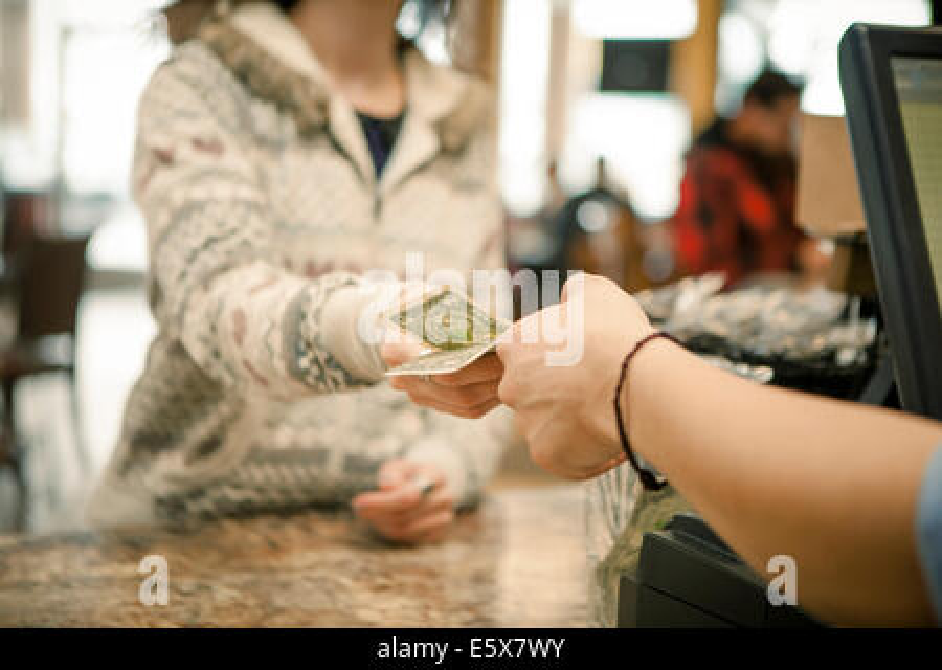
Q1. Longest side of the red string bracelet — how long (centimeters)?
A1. 6.0 centimetres

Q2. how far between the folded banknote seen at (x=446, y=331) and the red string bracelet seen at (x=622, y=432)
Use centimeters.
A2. 13.9 centimetres

